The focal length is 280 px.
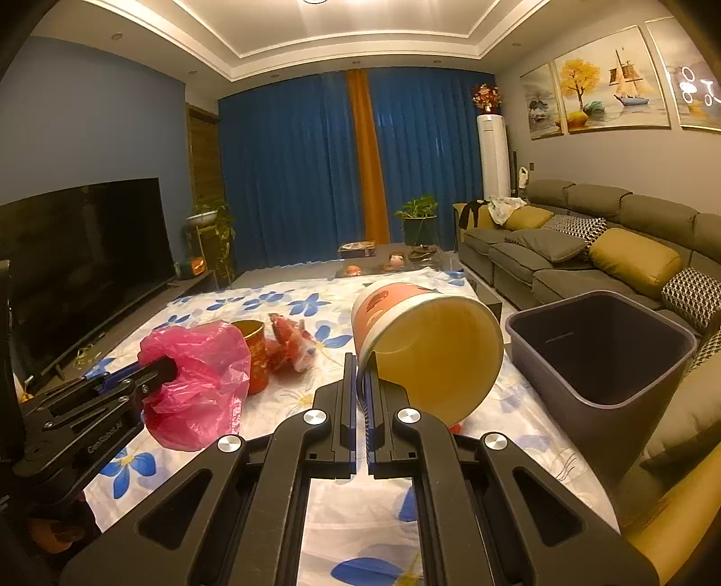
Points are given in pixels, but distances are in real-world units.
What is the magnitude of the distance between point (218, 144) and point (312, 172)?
137.3 centimetres

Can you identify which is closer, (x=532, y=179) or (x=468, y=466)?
(x=468, y=466)

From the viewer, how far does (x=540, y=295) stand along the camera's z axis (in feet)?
4.280

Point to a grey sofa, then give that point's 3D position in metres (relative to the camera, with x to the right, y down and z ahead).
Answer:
(582,283), at (1.162, -0.058, 1.098)

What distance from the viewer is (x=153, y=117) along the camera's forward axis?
156.1 centimetres

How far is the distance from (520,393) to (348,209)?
3.186m

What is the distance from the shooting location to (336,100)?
276.5 centimetres

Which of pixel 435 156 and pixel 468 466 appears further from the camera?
pixel 435 156

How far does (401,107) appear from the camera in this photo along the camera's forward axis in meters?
2.779

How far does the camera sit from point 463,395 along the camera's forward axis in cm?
13.5

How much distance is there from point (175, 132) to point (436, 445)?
306.1 cm

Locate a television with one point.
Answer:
[76,257]

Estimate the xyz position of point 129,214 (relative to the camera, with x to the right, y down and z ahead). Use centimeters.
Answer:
(-154.7, -54.5, 135.4)

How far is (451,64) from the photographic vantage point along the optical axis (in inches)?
94.63

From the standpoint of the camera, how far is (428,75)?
2598 millimetres

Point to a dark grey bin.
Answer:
(604,347)

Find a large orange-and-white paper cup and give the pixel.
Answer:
[428,343]

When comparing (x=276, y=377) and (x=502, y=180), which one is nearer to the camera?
(x=276, y=377)

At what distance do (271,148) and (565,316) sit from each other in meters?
3.484

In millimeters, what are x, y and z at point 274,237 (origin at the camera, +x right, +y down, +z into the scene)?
(-1046, -722, 3341)

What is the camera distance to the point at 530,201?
2.365 m
